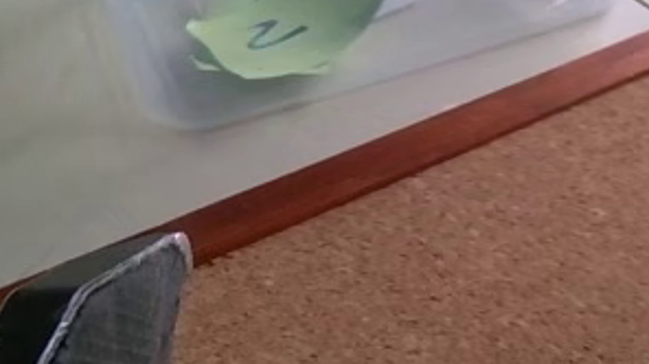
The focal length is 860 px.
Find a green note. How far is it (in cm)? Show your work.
Position in the image: (288, 23)
Endpoints: (191, 49), (384, 0)
Size in the image = sqrt((384 - 191)^2 + (49 - 0)^2) = 199 px
Physical size ≈ 6.4 cm
Distance = focal length * physical size / size in the image = 860 * 6.4 / 199 = 27.7 cm
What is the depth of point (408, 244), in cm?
23.2
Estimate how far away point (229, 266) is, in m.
0.226
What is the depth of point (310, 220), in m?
0.239
